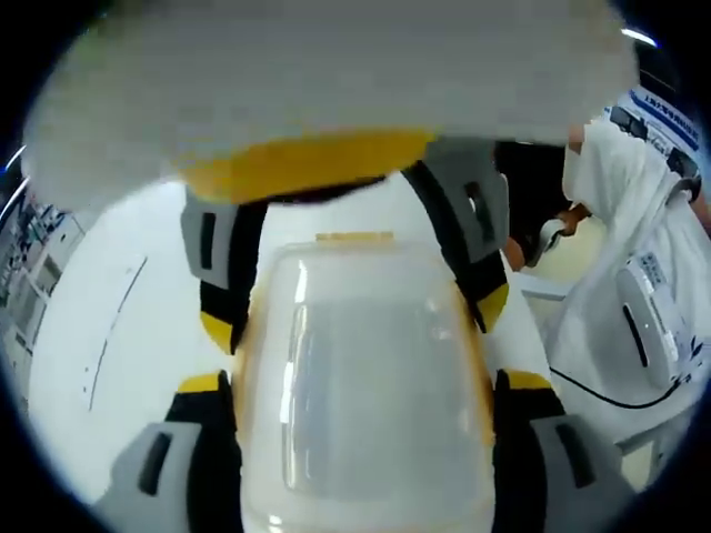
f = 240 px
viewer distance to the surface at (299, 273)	26 cm.
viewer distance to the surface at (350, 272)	26 cm.
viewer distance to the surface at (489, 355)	19 cm.
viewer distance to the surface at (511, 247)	61 cm.
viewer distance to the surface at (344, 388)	17 cm.
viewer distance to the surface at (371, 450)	14 cm.
